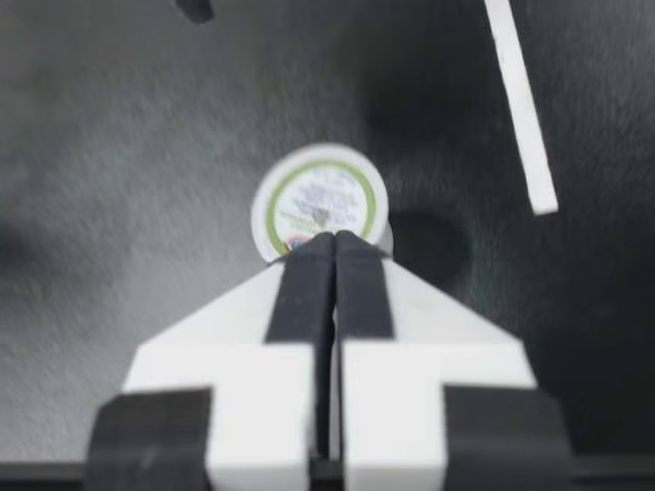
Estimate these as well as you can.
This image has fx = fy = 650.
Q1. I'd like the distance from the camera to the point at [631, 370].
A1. Approx. 21.5 cm.

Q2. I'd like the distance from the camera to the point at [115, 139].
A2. Approx. 31.8 cm.

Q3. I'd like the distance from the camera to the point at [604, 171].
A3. Approx. 23.6 cm.

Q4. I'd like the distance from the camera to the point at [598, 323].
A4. Approx. 22.2 cm.

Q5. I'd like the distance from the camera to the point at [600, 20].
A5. Approx. 25.5 cm.

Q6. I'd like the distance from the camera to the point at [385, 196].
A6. Approx. 21.4 cm.

